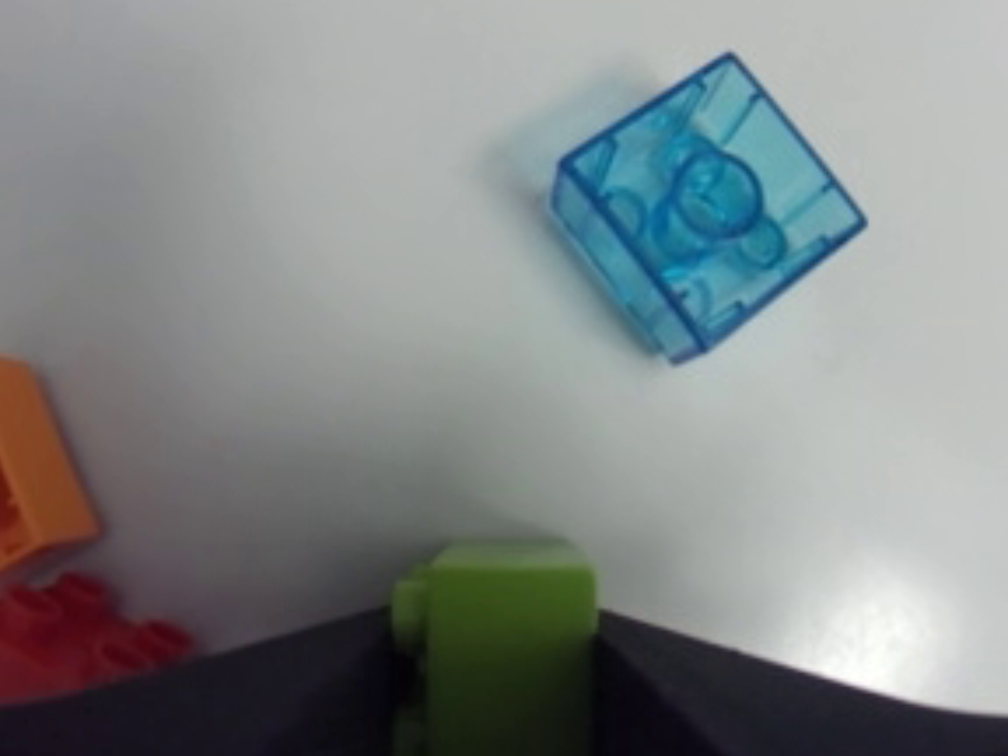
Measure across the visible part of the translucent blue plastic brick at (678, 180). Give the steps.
Physical span ≈ 3.1 cm
Edges: (629, 116), (770, 299)
Span in pixels = √((770 − 629)² + (299 − 116)²) = 231 px
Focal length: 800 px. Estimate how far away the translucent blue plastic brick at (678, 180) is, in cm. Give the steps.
Distance = focal length × physical span / span in pixels = 800 × 3.1 / 231 = 10.7 cm
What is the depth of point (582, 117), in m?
0.124
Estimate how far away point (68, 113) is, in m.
0.123
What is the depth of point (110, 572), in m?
0.117
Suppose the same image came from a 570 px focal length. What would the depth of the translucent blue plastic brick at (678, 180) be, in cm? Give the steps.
Distance = focal length × physical span / span in pixels = 570 × 3.1 / 231 = 7.6 cm
